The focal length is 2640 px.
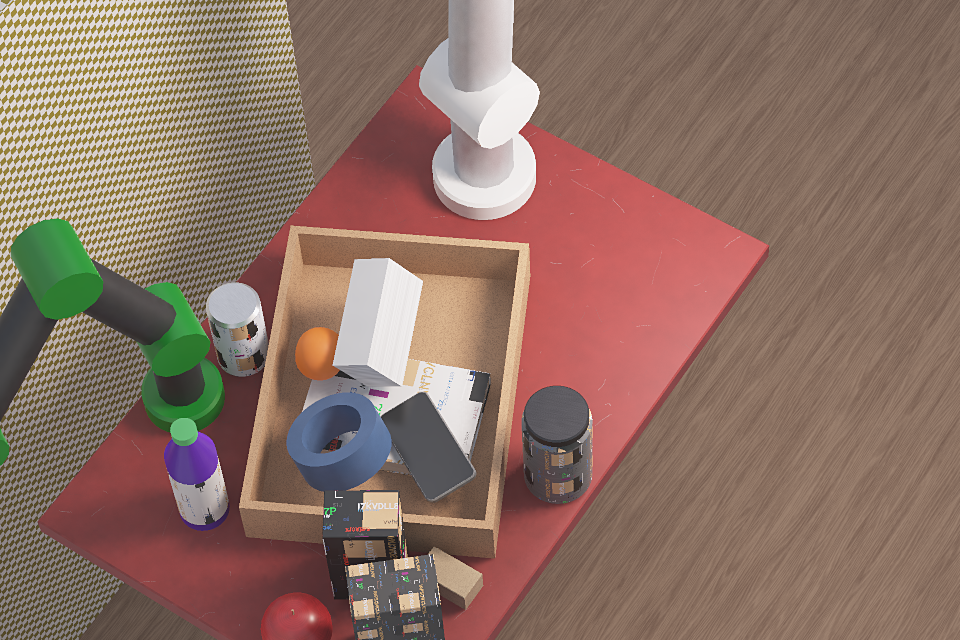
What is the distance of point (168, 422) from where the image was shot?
321.3cm

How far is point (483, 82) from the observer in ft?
10.458

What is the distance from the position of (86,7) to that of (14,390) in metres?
0.497

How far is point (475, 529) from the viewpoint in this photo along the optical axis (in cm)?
307.4

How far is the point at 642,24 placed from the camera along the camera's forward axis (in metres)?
4.619

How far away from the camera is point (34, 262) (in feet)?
9.477

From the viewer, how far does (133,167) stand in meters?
3.467

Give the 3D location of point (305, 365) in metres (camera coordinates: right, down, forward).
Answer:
(-0.211, 0.055, 3.192)

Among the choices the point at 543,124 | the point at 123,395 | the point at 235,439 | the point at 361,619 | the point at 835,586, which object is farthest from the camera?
the point at 543,124

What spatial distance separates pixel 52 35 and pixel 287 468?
23.23 inches

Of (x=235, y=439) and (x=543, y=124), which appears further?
(x=543, y=124)

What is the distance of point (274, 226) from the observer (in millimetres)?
3941

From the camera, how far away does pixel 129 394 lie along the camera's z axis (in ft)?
12.406

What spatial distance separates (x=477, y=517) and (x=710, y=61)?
1619mm

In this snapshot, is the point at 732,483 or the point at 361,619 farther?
the point at 732,483

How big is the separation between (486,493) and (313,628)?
0.291m

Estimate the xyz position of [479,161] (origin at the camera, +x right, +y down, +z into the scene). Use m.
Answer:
(-0.001, -0.199, 3.323)
